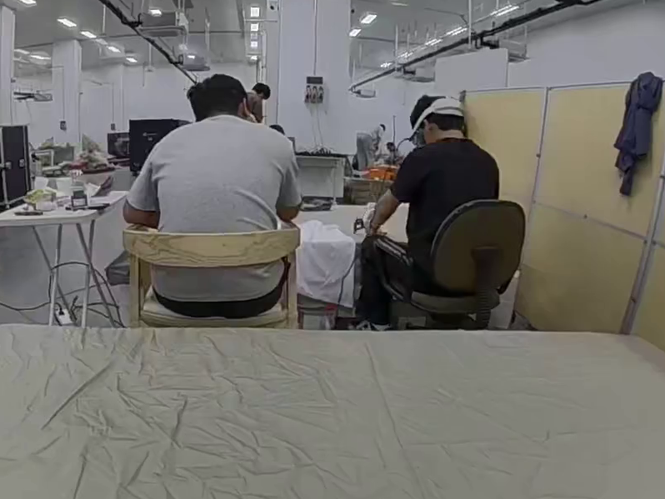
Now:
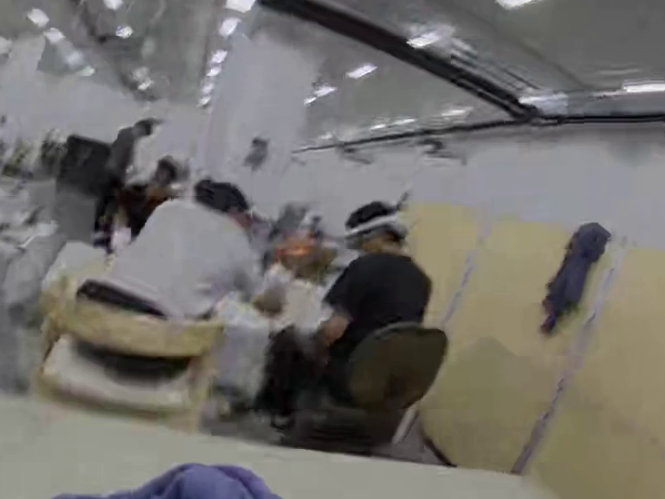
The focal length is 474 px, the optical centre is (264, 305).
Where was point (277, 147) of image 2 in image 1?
[334, 83]
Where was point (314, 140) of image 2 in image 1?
[372, 70]
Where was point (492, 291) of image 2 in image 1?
[565, 164]
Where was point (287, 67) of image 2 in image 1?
[321, 3]
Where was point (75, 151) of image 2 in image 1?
[140, 134]
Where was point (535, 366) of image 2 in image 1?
[622, 229]
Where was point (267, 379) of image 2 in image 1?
[360, 289]
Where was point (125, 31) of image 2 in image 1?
[155, 11]
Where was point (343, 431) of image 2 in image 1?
[439, 322]
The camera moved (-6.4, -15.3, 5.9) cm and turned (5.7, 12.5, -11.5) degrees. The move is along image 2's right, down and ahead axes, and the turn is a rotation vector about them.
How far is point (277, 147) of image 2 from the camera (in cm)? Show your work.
Same point in image 1: (334, 83)
Lens distortion: too large to triangulate
Depth by eye ≈ 652.7 cm
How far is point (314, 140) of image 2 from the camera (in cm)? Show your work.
Same point in image 1: (372, 70)
Lens distortion: too large to triangulate
Depth by eye ≈ 764.2 cm
